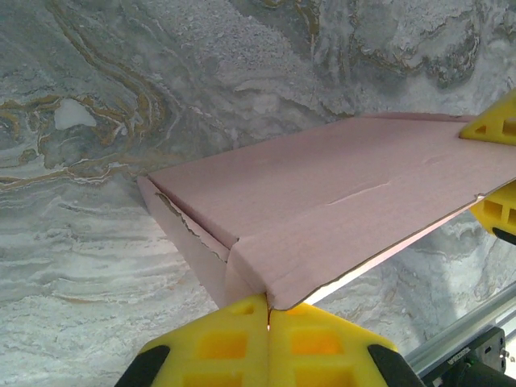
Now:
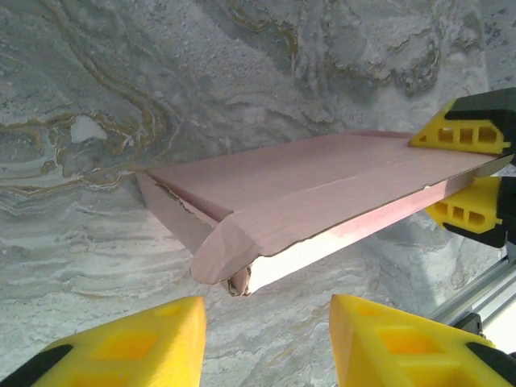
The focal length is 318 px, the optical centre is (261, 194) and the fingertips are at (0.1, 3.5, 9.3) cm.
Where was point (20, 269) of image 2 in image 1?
out of view
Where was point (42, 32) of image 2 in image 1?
[22, 1]
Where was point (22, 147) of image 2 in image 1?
out of view
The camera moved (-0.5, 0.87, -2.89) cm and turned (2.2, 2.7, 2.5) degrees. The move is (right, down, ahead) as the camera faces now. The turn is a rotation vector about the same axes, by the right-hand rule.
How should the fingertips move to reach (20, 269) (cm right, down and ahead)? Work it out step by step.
In image 1: out of view, so can't triangulate
Depth by eye ≈ 19.4 cm
Right of the camera ≈ -15.0 cm
Down from the camera ≈ 4.7 cm
From the fingertips = (right, down, depth) − fingertips = (-15.0, 4.7, 19.4) − (0.1, 3.5, 9.3) = (-15.1, 1.2, 10.1) cm
Between the fingers? no
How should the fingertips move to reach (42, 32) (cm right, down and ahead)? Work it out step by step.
In image 1: (22, 1)
Lens distortion: small
With the camera's turn undone = (22, 1) rotated by (-2.2, -2.7, -2.5) degrees = (-5, 21)
Parallax in x = -5 − 42 = -47 px
Pixels from centre = -5 − 261 = -266 px
Depth = (focal length × move right − pixels from centre × move ahead) / parallax = (318 × (-0.5) − (-266) × (-2.89)) / (-47) = (-159 − 768.74) / (-47) = -927.74 / (-47) = 19.7 cm
Right of the camera ≈ -13.8 cm
Down from the camera ≈ -10.2 cm
From the fingertips = (right, down, depth) − fingertips = (-13.8, -10.2, 19.7) − (0.1, 3.5, 9.3) = (-13.9, -13.7, 10.4) cm
Between the fingers? no
